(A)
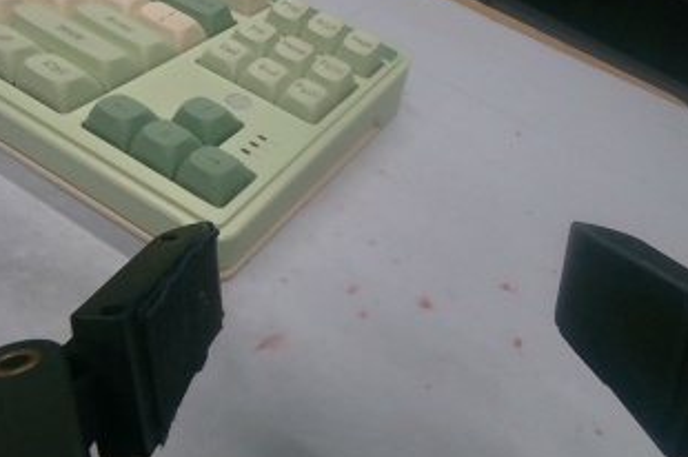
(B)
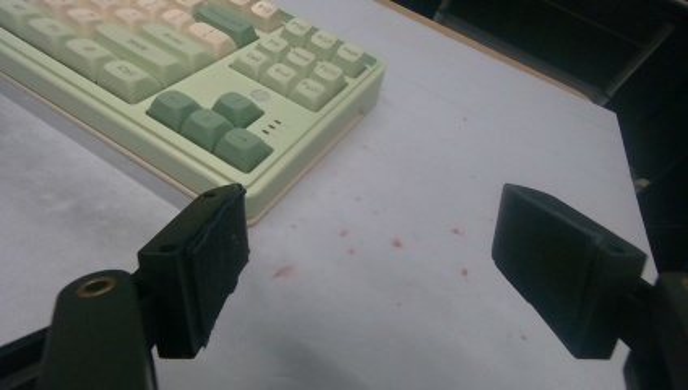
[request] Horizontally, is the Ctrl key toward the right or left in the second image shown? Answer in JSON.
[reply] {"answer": "left"}
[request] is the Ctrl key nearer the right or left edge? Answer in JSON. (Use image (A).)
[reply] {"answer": "left"}
